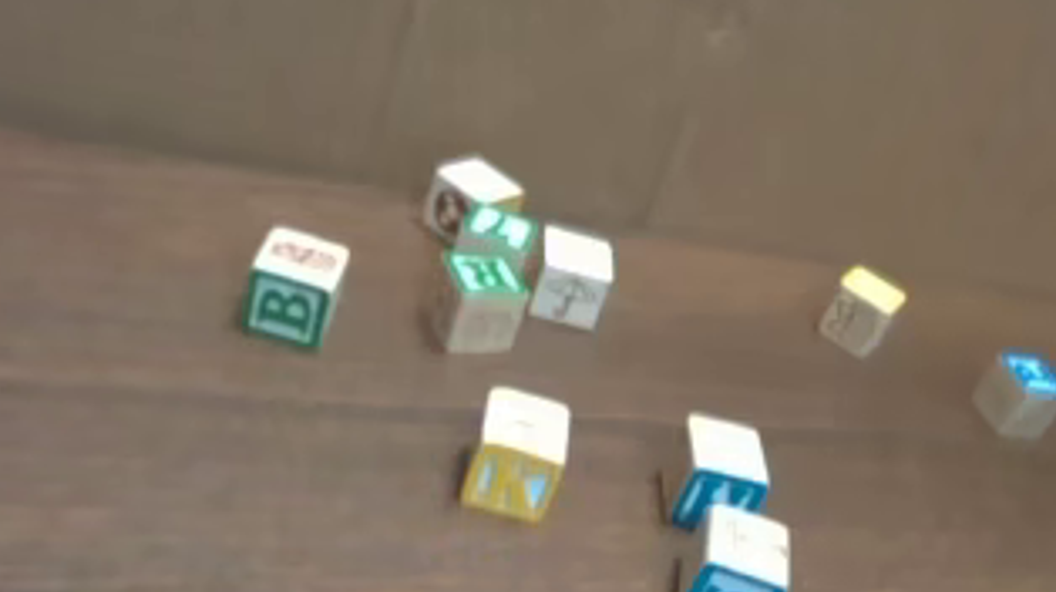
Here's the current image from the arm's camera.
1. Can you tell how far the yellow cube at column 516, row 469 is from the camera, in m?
About 0.372 m
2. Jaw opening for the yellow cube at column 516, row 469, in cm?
About 2.9 cm
